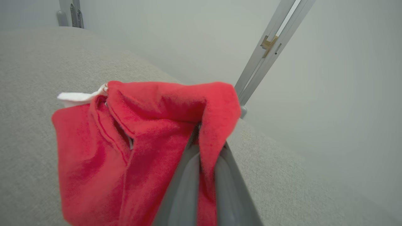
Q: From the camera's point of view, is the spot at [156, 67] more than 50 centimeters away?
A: no
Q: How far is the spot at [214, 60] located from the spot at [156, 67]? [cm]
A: 28.2 centimeters
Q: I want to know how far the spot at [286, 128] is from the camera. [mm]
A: 600 millimeters
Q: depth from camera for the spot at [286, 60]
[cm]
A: 49.8 centimeters
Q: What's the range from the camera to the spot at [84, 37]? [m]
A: 0.389 meters
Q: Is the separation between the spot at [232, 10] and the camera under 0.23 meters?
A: no
